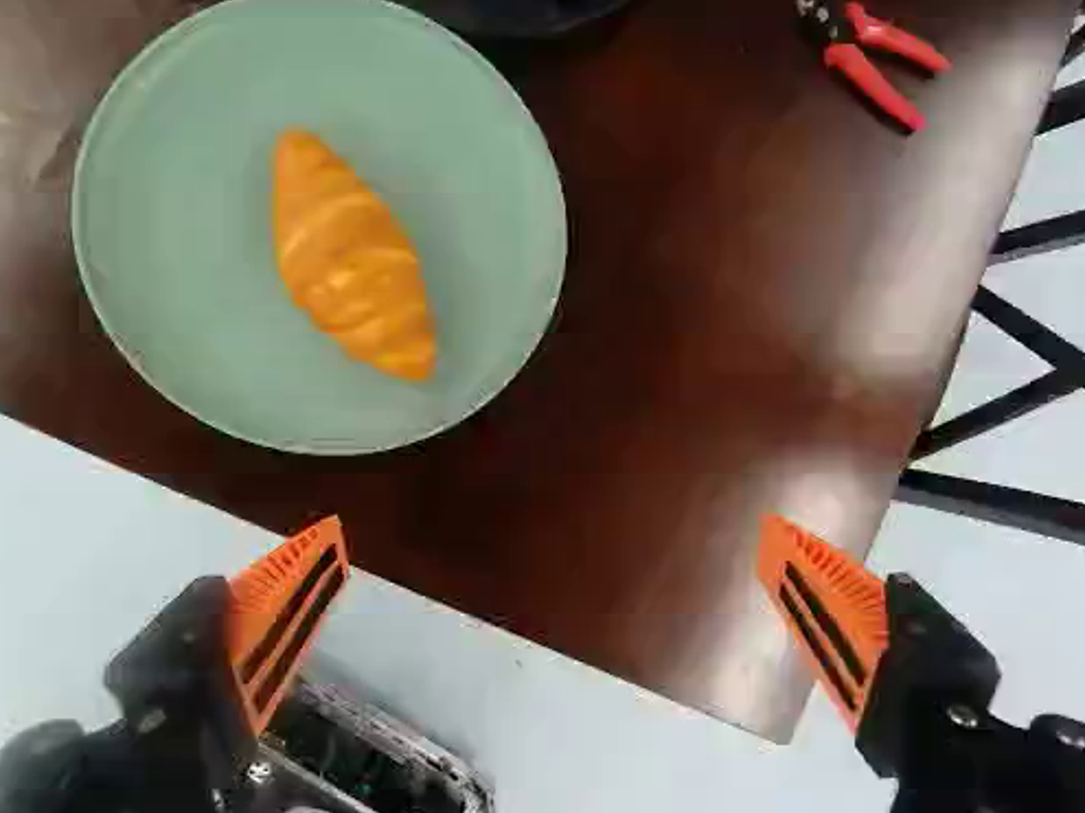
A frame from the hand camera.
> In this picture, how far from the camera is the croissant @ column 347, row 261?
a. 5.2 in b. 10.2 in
b. 10.2 in
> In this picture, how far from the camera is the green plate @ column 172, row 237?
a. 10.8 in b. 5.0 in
a. 10.8 in
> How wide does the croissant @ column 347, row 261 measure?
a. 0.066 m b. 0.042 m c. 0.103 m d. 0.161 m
a. 0.066 m
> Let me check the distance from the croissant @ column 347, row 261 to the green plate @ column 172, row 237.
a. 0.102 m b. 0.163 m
a. 0.102 m
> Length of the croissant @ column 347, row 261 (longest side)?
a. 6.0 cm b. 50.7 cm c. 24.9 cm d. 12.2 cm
d. 12.2 cm
